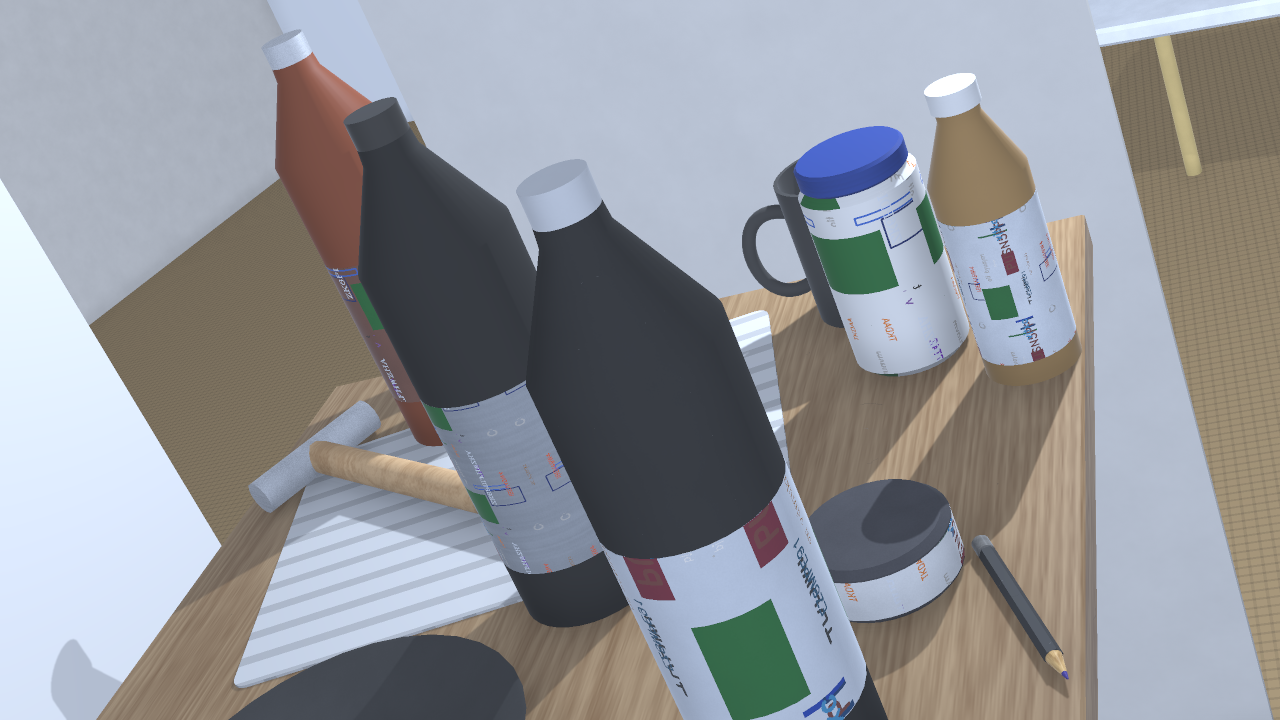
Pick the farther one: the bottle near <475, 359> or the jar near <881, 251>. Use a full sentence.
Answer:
Of the pair the bottle near <475, 359> and the jar near <881, 251>, the one farther out is the jar.
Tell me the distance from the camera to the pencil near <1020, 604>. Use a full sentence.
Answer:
The camera is separated from the pencil near <1020, 604> by 30.6 inches.
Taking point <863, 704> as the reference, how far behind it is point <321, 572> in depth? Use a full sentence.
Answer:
Point <321, 572> is more remote from the camera than point <863, 704> by 14.4 inches.
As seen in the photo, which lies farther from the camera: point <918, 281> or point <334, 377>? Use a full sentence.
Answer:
Checking point <918, 281> against point <334, 377>, the farther from the camera turns out to be point <334, 377>.
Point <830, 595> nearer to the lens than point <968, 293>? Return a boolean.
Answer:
true
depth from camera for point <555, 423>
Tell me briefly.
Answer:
Point <555, 423> sits 25.3 inches from the camera.
